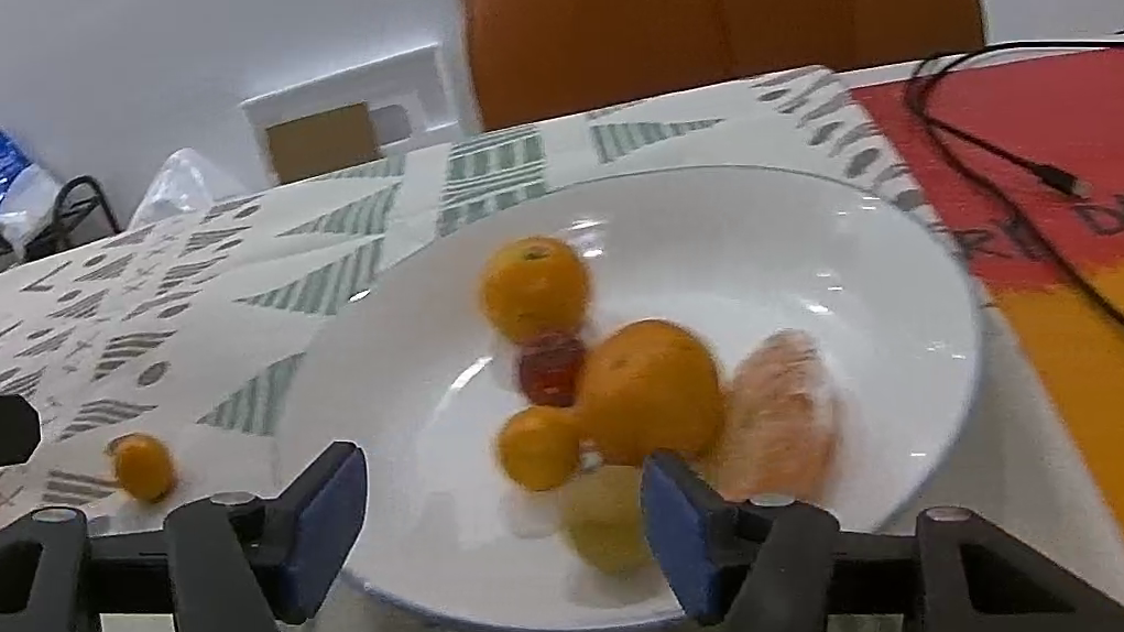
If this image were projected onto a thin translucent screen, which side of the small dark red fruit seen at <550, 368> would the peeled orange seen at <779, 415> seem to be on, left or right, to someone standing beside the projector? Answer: Right.
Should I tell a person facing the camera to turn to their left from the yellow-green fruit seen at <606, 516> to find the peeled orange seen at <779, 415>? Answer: Yes.
